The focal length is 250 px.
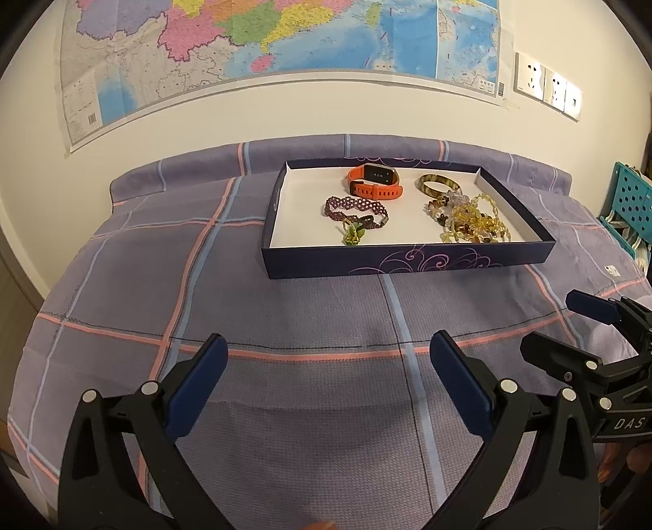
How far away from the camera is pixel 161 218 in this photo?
0.893 feet

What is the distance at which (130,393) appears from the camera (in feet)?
0.377

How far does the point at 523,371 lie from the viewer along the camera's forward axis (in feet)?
0.416

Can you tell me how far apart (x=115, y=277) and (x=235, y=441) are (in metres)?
0.213

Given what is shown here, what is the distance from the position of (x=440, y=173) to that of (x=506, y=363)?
28.1 centimetres

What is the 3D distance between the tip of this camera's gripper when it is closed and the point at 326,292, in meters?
0.061

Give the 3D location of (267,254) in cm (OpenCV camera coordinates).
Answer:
(-4.5, -0.7, 18.3)

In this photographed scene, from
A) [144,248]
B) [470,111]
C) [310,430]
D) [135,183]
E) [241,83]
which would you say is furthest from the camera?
[135,183]

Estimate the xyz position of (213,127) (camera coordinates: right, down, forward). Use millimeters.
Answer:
(-193, -230, 348)

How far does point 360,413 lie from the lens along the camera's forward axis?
12.3 cm

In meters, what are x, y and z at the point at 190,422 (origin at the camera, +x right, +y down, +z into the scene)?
(-0.047, 0.054, 0.064)

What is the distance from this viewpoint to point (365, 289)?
0.629 feet

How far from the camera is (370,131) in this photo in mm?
371

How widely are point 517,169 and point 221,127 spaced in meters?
0.571

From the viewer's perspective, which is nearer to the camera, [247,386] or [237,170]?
[247,386]

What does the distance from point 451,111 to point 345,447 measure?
0.478 meters

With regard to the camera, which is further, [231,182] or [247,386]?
[231,182]

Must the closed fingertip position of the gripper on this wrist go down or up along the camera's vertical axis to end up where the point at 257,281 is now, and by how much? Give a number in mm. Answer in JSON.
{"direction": "up", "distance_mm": 20}

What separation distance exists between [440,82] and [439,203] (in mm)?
238

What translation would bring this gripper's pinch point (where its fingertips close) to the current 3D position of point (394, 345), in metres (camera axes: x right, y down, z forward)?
(0.044, 0.019, 0.024)

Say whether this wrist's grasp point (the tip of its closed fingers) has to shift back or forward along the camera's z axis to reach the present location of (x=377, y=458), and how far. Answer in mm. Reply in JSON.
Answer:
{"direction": "back", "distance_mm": 29}

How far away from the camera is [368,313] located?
0.575 ft

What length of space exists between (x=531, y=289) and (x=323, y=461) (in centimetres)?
22.8

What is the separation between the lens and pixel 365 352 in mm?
152

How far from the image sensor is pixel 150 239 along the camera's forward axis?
0.239 metres

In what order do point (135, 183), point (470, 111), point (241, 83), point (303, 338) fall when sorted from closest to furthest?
1. point (303, 338)
2. point (241, 83)
3. point (470, 111)
4. point (135, 183)

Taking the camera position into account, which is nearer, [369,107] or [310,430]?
[310,430]
